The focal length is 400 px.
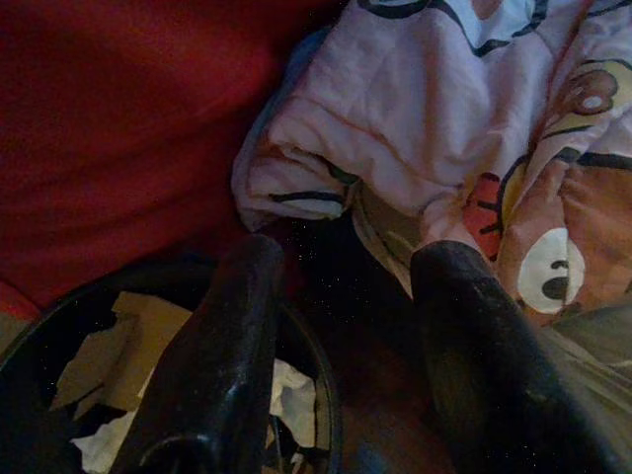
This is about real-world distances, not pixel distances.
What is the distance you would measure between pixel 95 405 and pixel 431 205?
0.36m

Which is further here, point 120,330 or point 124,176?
point 120,330

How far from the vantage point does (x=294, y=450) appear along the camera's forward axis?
0.993ft

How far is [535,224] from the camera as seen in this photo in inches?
7.72

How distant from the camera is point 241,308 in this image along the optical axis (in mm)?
69

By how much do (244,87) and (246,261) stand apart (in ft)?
0.65

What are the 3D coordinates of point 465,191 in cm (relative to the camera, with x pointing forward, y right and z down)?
(22.3, 8.4, -2.6)

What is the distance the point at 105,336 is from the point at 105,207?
0.14m

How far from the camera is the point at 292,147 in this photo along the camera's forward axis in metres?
0.29

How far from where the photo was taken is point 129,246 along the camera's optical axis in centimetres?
29.9

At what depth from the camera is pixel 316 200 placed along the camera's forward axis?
35.6cm

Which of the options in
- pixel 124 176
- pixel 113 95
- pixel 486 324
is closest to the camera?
pixel 486 324

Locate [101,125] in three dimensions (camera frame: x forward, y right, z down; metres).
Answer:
(0.198, -0.108, -0.056)

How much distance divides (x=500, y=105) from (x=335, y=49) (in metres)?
0.11

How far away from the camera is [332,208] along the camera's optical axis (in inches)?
14.46

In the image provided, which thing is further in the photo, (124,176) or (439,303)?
(124,176)

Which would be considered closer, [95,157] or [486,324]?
[486,324]

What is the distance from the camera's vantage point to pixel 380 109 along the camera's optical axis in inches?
9.72

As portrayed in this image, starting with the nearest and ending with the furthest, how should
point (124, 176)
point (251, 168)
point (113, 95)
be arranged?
point (113, 95) < point (124, 176) < point (251, 168)

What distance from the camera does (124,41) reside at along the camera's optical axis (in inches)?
6.77

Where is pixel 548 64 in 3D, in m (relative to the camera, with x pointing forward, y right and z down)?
(0.230, 0.136, -0.101)

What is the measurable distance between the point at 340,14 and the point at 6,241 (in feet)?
0.85

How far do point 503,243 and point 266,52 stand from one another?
18.4 cm
